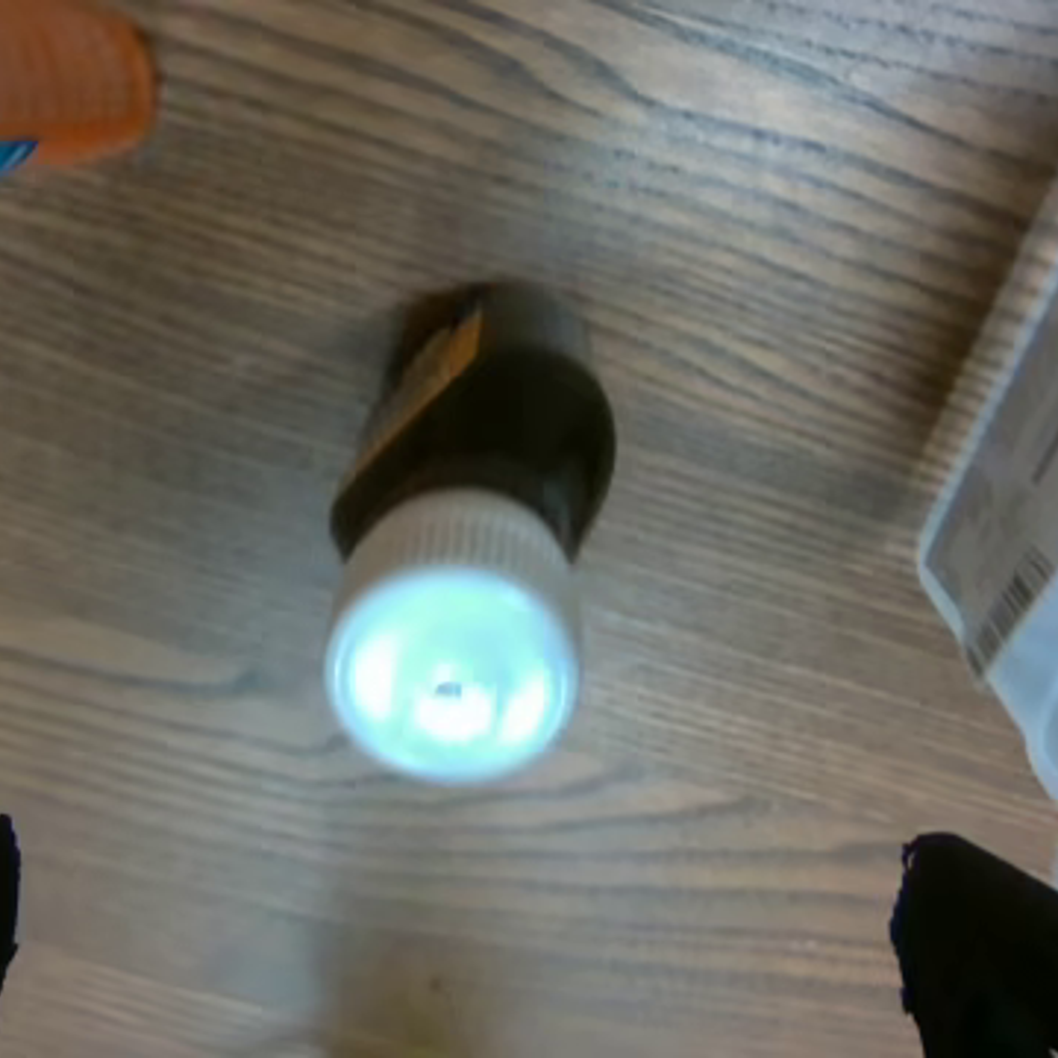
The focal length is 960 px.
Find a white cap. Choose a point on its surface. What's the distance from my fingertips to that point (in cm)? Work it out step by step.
Where the fingertips would meet: pixel (444, 869), depth ≈ 9.5 cm
White cap: pixel (454, 650), depth ≈ 10.2 cm
Forward = object depth − fingertip depth = 10.2 − 9.5 = 0.7 cm
Right of the fingertips ≈ 0.1 cm
Down from the fingertips ≈ -2.1 cm
Distance = √(forward² + right² + down²) = √(0.7² + 0.1² + (-2.1)²) = 2.2 cm
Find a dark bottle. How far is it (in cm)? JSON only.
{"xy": [471, 495], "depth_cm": 11.0}
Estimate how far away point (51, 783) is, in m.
0.258
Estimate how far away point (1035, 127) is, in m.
0.178
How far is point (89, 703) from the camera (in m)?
0.246
